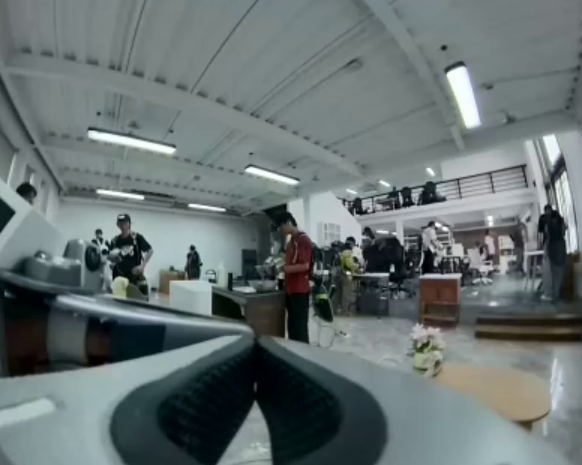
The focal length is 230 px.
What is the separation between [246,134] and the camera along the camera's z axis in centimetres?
308.8

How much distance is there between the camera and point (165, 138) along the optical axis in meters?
2.971

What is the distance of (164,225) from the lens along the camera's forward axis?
195.61 inches

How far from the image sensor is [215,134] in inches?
119.36

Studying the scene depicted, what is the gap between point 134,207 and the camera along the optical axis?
4685 millimetres

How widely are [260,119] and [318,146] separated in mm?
1186

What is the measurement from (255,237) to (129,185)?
3413 mm

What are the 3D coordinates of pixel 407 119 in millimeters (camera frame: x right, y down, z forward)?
(1622, -1517, 2776)

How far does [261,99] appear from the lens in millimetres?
2357

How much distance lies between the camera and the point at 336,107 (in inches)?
100.67

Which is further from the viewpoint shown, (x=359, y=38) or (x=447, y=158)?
(x=447, y=158)

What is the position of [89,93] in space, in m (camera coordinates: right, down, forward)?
(-2.255, -1.607, 1.705)

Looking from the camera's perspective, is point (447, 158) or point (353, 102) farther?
point (447, 158)

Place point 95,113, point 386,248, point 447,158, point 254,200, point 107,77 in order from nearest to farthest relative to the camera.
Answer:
1. point 107,77
2. point 95,113
3. point 447,158
4. point 386,248
5. point 254,200

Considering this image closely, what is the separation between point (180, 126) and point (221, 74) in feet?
3.919

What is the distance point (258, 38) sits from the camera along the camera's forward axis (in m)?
1.524

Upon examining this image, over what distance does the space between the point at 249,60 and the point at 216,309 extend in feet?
8.631

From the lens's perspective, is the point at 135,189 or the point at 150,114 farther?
the point at 135,189

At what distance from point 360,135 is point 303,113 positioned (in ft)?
3.494

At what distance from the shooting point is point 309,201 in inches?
200.49

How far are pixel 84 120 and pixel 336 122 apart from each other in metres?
3.525

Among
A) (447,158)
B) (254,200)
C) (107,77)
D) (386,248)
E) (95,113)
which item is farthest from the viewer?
(254,200)

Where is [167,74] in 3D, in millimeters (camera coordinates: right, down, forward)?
(-1194, -1599, 1754)
